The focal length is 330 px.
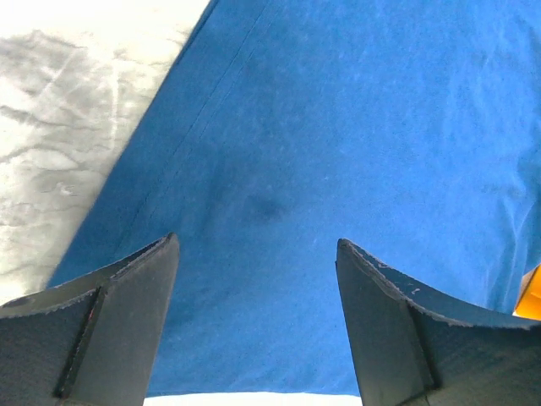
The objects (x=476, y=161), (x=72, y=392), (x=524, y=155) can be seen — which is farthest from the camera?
(x=524, y=155)

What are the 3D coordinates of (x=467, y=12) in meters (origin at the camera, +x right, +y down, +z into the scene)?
(0.144, -0.140, 0.238)

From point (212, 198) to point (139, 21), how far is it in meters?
0.084

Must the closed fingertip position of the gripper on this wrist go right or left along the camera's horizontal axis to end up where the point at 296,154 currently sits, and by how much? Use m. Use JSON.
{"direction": "right", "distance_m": 0.022}

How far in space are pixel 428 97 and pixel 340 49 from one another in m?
0.100

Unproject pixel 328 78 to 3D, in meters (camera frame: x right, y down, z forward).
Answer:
(0.034, -0.072, 0.188)

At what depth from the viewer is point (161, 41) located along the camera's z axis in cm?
13.5

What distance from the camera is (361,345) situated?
0.356 feet

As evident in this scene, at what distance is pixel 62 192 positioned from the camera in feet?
0.436

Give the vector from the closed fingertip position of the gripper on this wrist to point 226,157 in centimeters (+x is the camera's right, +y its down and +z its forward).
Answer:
(-1.6, -4.2, 2.0)

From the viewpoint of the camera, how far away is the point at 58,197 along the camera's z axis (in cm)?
13.3

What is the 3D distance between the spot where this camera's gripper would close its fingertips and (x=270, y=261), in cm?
6.5

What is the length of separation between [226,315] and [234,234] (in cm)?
5.5

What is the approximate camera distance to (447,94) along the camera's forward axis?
257 millimetres

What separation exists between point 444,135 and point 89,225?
268 mm

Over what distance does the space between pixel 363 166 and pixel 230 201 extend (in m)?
0.103

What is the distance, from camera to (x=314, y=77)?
0.183 m

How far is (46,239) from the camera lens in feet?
0.445

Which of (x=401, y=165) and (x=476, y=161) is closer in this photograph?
(x=401, y=165)

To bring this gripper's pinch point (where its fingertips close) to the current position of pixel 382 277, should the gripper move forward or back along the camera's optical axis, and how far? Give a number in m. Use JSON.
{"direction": "back", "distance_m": 0.053}

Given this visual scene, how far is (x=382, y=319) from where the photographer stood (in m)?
0.088

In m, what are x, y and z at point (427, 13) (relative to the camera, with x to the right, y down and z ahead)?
(0.104, -0.126, 0.215)

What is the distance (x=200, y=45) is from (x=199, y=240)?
3.74 inches

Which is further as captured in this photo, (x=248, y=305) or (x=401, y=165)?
(x=401, y=165)

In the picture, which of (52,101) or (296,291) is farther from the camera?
(296,291)

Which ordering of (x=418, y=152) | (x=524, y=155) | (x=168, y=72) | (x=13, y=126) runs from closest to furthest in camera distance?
(x=13, y=126)
(x=168, y=72)
(x=418, y=152)
(x=524, y=155)

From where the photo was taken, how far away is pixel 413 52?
8.66 inches
